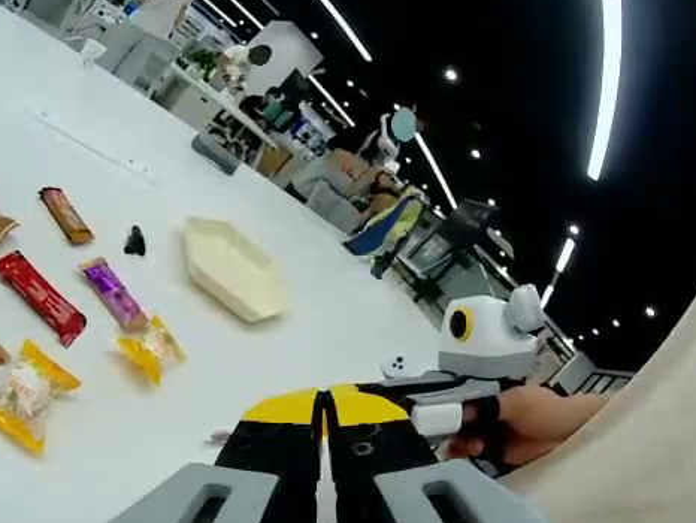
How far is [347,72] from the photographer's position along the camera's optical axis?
16.977 feet

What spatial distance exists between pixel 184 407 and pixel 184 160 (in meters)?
0.645

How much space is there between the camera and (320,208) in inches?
65.92

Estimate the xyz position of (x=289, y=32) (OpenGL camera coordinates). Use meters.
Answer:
(-0.986, 4.141, -4.577)

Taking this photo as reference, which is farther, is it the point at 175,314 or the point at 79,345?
the point at 175,314

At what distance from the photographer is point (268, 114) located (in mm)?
3607

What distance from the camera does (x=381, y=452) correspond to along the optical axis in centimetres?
6.7

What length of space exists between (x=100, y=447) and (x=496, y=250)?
6.410m

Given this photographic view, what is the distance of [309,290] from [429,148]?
5.050 m

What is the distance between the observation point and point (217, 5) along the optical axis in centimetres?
437.1

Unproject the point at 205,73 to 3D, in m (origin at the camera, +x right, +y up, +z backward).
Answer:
(-1.416, 1.891, -2.560)

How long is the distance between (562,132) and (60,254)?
382.9 cm

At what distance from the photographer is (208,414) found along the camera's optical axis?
0.808 ft

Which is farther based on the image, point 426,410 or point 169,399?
point 169,399

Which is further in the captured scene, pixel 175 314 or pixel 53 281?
pixel 175 314

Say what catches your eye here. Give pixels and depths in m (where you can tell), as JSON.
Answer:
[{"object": "cream hexagonal tray", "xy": [236, 271], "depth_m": 0.496}, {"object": "thin white strip", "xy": [94, 147], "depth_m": 0.374}, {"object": "yellow-edged packet", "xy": [20, 396]}, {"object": "purple packet", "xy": [114, 295], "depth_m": 0.234}, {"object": "red bar", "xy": [41, 296]}]

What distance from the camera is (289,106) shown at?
3.712 metres

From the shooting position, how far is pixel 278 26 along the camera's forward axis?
4512mm
